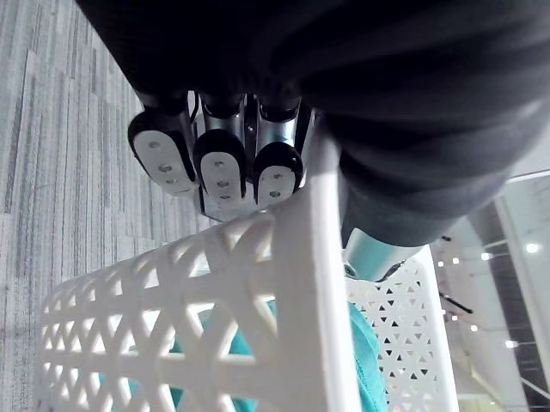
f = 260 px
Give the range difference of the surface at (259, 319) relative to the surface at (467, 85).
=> 2.2 cm
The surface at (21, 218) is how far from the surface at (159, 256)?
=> 71.3 cm
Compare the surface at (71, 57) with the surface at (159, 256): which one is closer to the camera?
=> the surface at (159, 256)
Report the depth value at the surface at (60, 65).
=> 71.7 cm
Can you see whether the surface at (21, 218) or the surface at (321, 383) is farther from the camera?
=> the surface at (21, 218)
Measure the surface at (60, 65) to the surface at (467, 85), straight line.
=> 101.7 cm
